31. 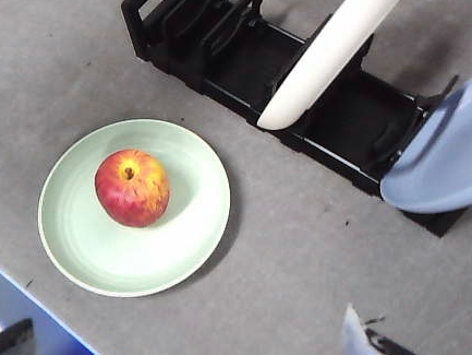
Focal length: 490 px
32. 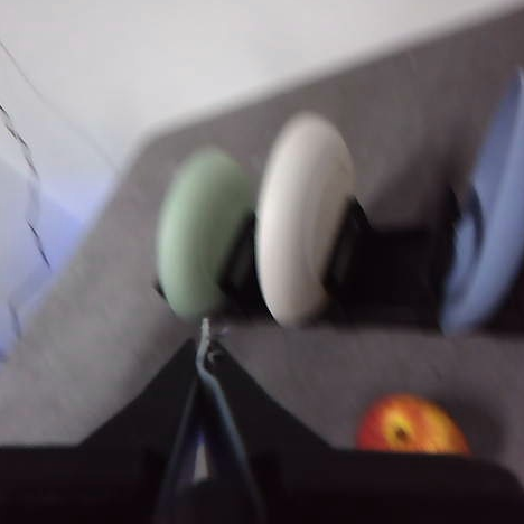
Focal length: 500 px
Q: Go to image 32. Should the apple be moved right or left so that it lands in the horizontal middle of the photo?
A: left
